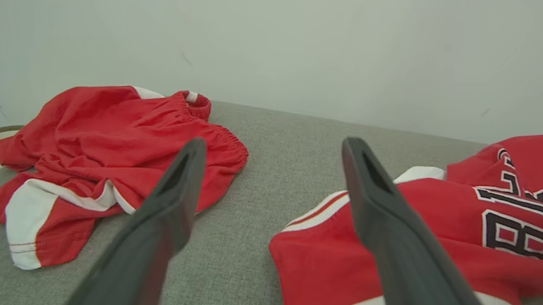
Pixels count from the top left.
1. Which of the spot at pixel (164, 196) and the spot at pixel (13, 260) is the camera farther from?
The spot at pixel (13, 260) is further away.
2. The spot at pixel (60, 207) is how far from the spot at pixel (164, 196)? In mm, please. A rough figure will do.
Best guess: 192 mm.
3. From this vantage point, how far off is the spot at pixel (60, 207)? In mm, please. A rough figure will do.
Approximately 234 mm.
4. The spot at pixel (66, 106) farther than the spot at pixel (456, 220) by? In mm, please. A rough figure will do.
That's about 134 mm.
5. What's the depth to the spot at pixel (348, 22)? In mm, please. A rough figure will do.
About 549 mm from the camera.
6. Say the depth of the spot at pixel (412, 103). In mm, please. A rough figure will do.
Approximately 598 mm.
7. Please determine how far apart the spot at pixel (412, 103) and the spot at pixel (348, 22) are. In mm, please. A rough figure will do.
It's about 183 mm.
